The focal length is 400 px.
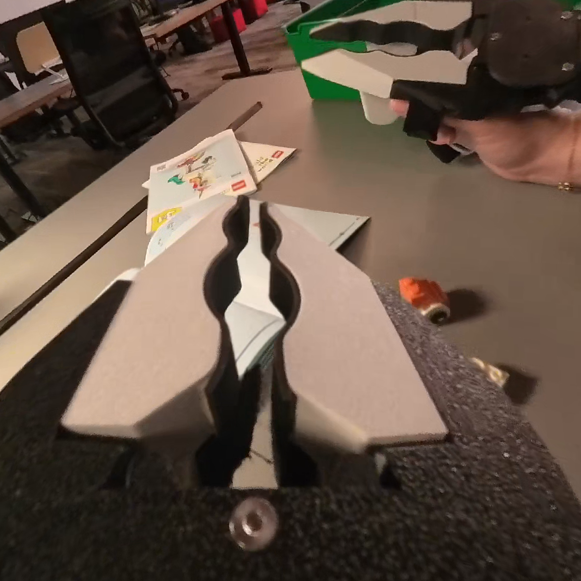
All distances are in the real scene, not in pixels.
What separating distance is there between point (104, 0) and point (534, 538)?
2.229 meters

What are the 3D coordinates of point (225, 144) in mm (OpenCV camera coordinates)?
(-86, -191, 489)

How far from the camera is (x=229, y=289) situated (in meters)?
0.107

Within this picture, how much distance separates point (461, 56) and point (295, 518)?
0.305 m

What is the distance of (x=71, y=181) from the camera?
277.9cm

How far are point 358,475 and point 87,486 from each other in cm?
3.9

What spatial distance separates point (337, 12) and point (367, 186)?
0.346 metres

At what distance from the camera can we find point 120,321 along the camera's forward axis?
82 millimetres

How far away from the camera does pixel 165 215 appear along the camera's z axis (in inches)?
16.43

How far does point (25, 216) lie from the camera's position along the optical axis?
2427 millimetres

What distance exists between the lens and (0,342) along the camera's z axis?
0.342m

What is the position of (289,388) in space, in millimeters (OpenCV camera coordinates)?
(-1, 17, 74)

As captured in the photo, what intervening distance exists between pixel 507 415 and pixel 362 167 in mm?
344

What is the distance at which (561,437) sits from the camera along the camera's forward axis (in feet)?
0.631

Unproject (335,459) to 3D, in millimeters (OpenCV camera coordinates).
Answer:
(7, 28, 73)

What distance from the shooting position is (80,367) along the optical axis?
0.072 metres

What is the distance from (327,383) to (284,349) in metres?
0.011

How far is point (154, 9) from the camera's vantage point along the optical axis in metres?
3.734
